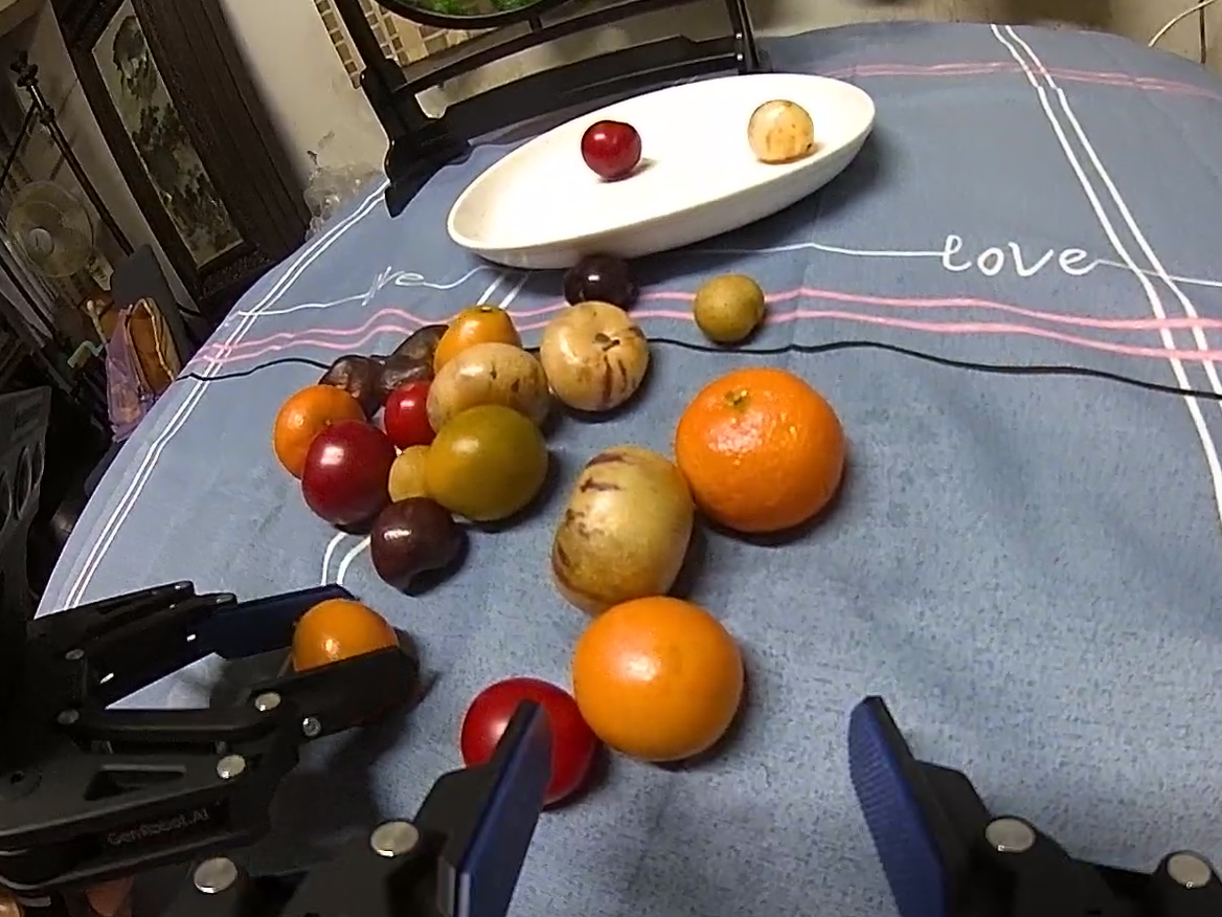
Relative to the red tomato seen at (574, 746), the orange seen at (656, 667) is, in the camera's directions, 0.02 metres right, 0.02 metres up and 0.01 metres back.
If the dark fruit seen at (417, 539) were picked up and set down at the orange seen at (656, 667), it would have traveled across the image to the right.
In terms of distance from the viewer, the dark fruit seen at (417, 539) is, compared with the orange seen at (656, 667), farther.
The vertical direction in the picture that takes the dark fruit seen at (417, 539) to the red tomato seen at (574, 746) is down.
